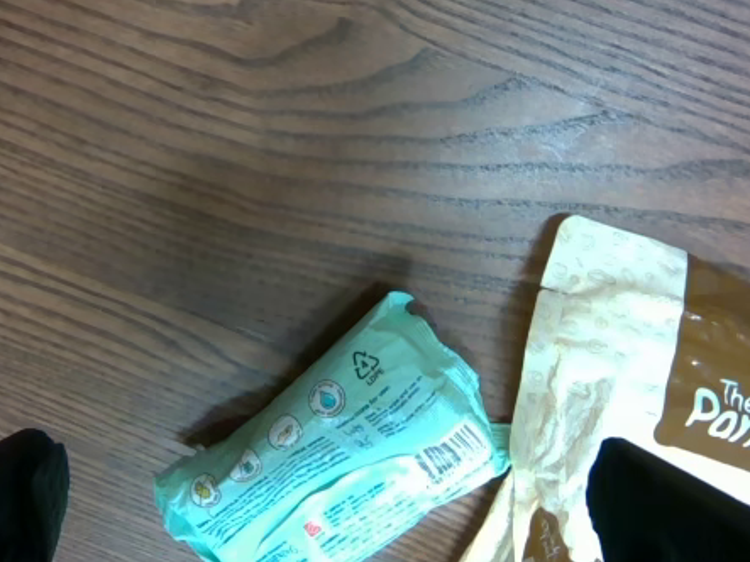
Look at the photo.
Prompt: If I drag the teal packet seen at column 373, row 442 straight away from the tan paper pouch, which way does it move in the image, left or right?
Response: Left

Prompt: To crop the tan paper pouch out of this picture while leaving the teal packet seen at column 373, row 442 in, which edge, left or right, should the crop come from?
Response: Right

